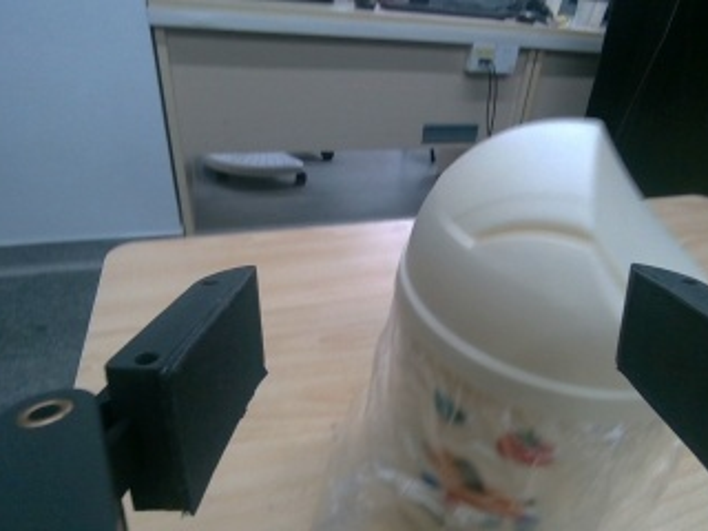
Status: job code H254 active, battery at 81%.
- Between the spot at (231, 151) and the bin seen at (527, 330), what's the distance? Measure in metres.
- My estimate is 1.45 meters.
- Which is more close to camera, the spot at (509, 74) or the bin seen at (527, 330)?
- That's the bin seen at (527, 330).
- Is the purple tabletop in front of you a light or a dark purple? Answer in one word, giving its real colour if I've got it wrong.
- Beige
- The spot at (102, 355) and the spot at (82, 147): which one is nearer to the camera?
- It looks like the spot at (102, 355) is nearer.
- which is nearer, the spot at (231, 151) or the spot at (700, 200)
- I'd say the spot at (700, 200).
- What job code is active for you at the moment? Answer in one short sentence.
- The active job code is H254.
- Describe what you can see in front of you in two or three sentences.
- A small off-white bin with a domed swing lid stands on a light wood-effect table, between my two dark gripper jaws. Its body has a colourful printed design and seems to be covered in clear plastic. Behind the table are a pale desk with a cable hanging from a socket and a grey floor.
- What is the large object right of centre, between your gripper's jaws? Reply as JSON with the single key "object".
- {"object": "small bin with a domed swing lid"}
